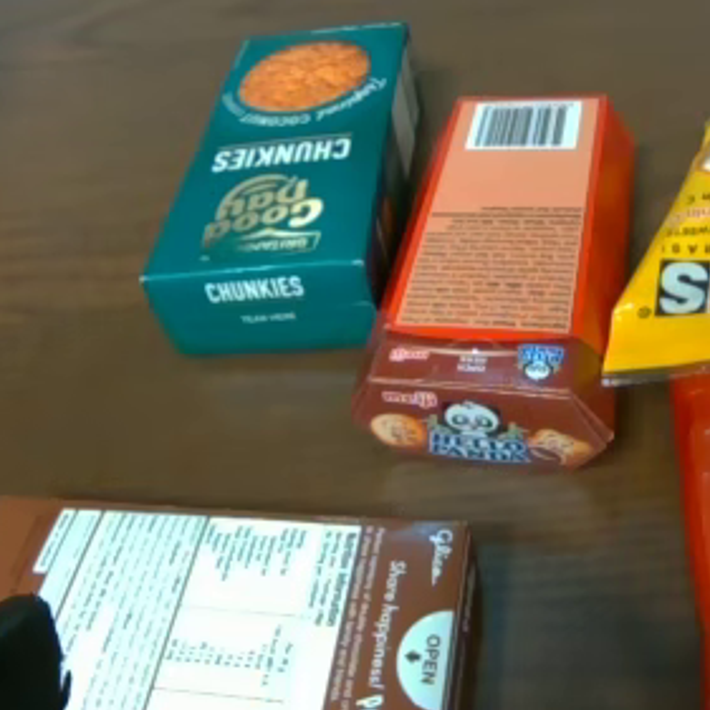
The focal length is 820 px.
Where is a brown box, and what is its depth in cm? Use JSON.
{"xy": [483, 390], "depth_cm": 23.2}
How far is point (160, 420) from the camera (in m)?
0.291
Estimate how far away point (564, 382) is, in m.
0.228
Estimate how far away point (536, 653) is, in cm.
22.1
